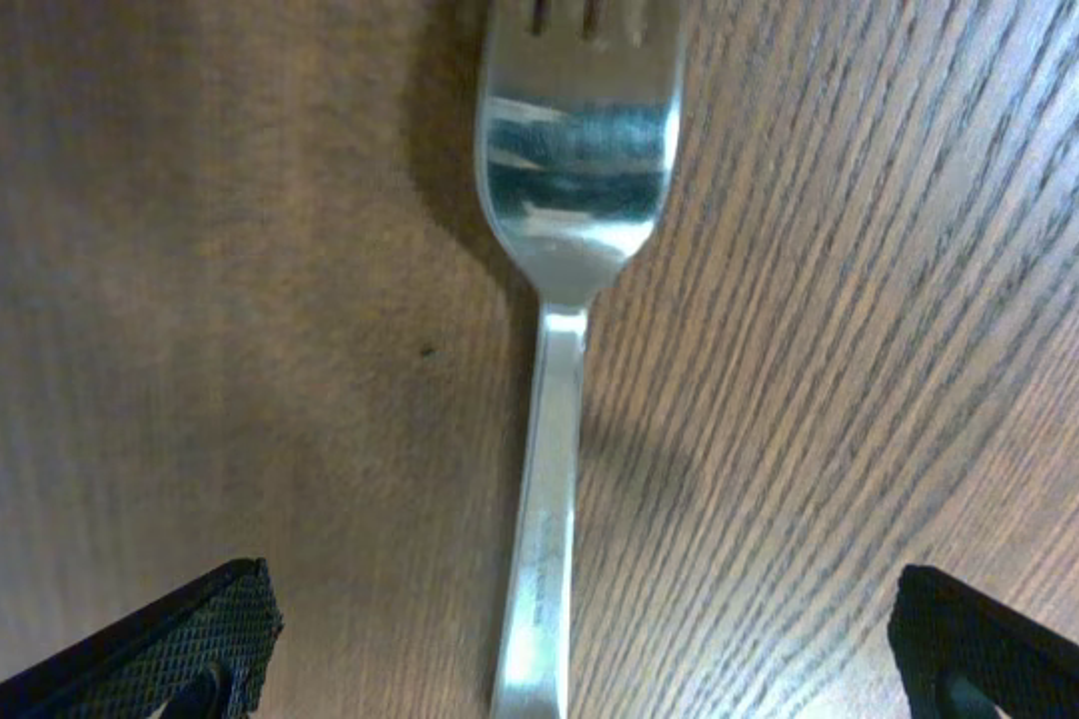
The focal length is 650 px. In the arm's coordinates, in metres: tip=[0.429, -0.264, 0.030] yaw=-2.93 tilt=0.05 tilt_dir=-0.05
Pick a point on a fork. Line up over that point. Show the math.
Fork: at (580, 70)
Where the gripper would land: (586, 461)
Offset right in the image ≈ 0.000 m
Offset up in the image ≈ 0.070 m
Image right, in the arm's axes = (cos(yaw), sin(yaw)) = (cos(-2.93), sin(-2.93)) = (-0.978, -0.210)
Image up, in the arm's axes = (-sin(yaw), cos(yaw)) = (0.210, -0.978)
Move = offset right × image right + offset up × image up = 0.000 × (-0.978, -0.210) + 0.070 × (0.210, -0.978) = (0.015, -0.068) m
Goal = tip + move = (0.429, -0.264) + (0.015, -0.068) = (0.444, -0.332) m
Distance to move = √(0.015² + (-0.068)²) = 0.070 m
Lined up to begin with (within 0.02 m)? 0.070 ≥ 0.02, so no
